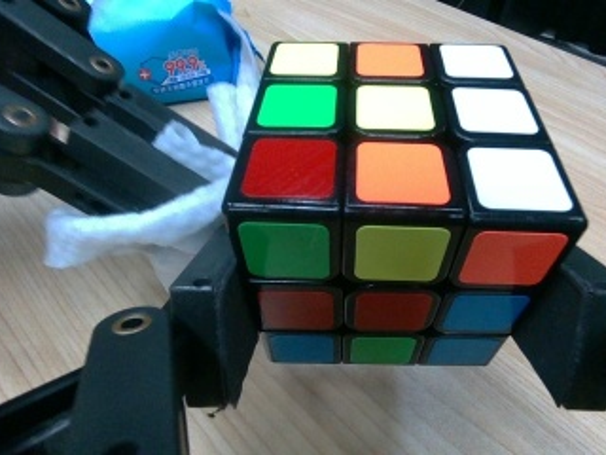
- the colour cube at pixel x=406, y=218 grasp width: 56 millimeters
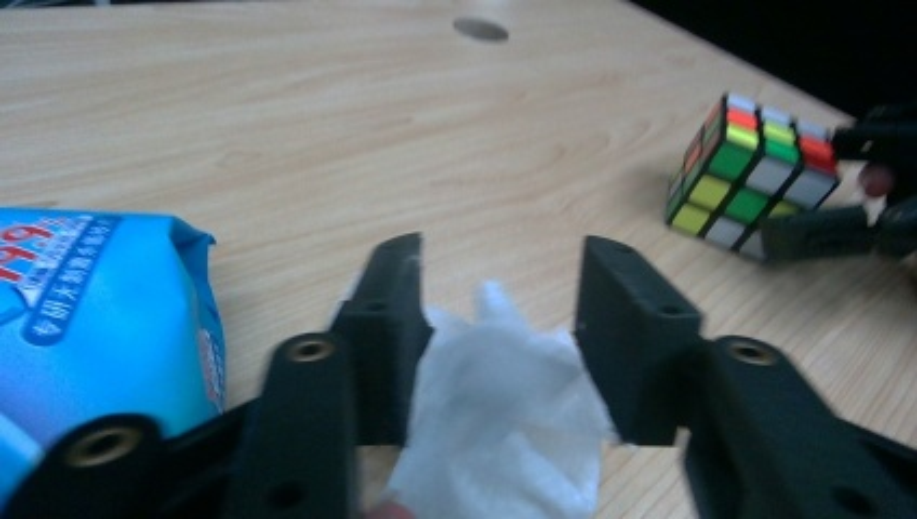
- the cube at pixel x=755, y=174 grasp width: 69 millimeters
